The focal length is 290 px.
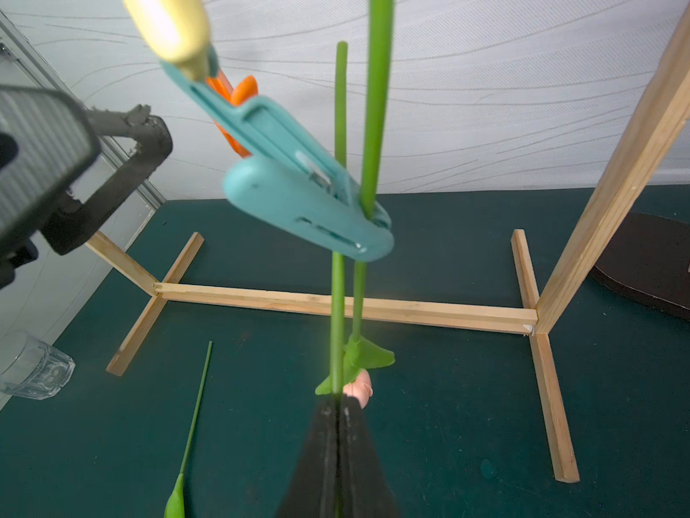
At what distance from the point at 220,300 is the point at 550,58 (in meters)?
0.571

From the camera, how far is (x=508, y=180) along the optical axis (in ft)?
1.679

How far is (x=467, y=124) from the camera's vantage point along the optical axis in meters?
0.465

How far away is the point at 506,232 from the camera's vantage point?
1.542 ft

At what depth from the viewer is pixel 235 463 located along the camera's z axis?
347 millimetres

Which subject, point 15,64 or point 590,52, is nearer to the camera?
point 590,52

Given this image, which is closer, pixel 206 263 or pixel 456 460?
pixel 456 460

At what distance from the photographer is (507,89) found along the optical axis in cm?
41.7

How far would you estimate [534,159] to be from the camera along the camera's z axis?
0.477 meters

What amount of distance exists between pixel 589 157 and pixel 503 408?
0.375m

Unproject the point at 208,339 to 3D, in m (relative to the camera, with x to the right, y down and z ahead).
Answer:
(-0.222, 0.122, 0.464)

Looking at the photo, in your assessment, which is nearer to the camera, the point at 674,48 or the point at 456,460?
the point at 674,48

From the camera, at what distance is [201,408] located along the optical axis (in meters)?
0.398

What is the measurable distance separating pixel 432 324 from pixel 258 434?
0.259m

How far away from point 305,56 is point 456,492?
56.1cm

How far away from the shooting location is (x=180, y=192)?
73.4cm

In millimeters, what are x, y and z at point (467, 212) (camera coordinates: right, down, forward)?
(210, -76, 513)

